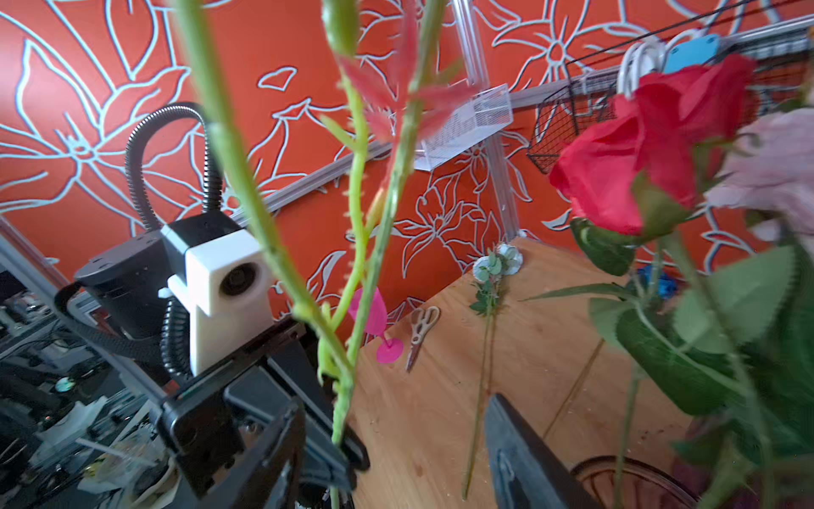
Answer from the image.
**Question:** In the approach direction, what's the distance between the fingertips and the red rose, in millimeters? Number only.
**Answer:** 73

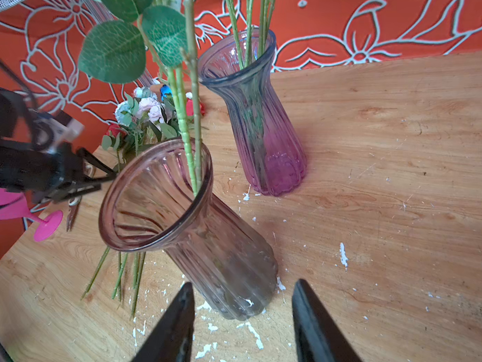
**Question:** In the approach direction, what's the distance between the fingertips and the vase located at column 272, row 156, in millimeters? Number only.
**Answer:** 249

